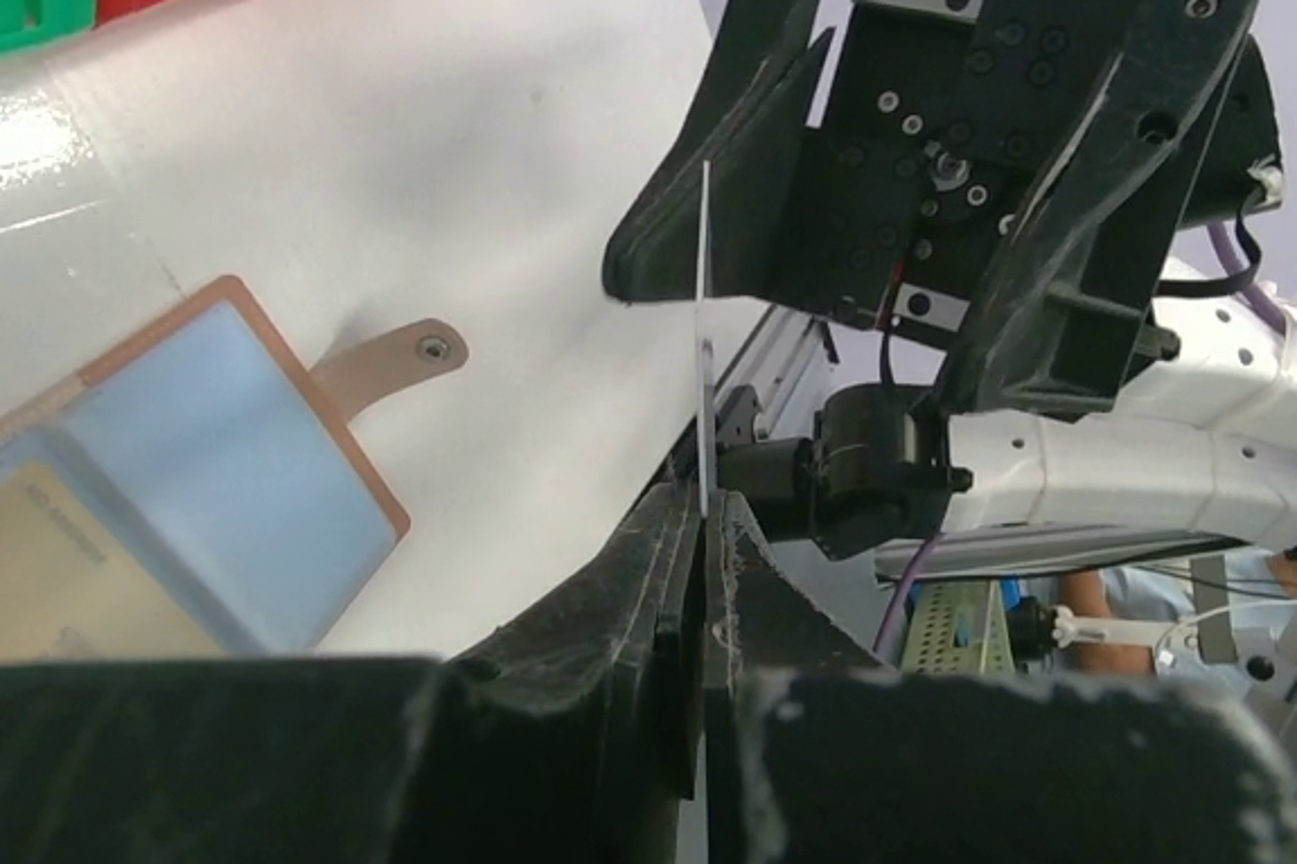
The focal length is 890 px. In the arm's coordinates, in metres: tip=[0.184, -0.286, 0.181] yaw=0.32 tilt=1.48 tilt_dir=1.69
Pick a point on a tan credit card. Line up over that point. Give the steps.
Tan credit card: pixel (77, 598)
Spot straight below the gripper: (98, 590)
Error right in the picture ≈ -0.004 m
Error up in the picture ≈ -0.004 m
Picture right, in the arm's axes = (cos(yaw), sin(yaw)) = (cos(0.32), sin(0.32)) = (0.949, 0.315)
Picture up, in the arm's axes = (-sin(yaw), cos(yaw)) = (-0.315, 0.949)
Move = error right × picture right + error up × picture up = -0.004 × (0.949, 0.315) + (-0.004) × (-0.315, 0.949) = (-0.003, -0.005) m
Target = tip + move = (0.184, -0.286) + (-0.003, -0.005) = (0.181, -0.291) m
Length of the move = √((-0.003)² + (-0.005)²) = 0.006 m
Lined up before moving (within 0.02 m)? 0.006 < 0.02, so yes
